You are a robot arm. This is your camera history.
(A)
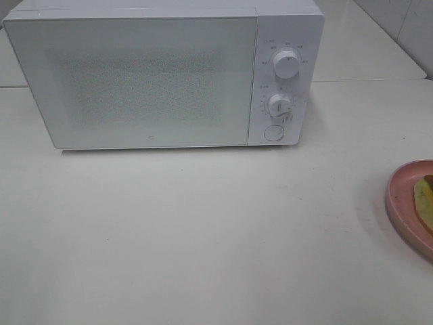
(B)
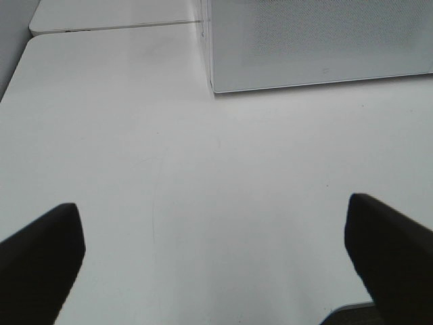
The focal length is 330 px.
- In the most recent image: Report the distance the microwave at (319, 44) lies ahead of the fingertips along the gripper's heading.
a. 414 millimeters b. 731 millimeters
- a.
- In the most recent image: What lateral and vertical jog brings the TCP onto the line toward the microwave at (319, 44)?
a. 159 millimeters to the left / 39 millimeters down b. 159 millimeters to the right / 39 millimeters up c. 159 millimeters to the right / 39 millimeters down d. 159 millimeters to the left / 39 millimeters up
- b.
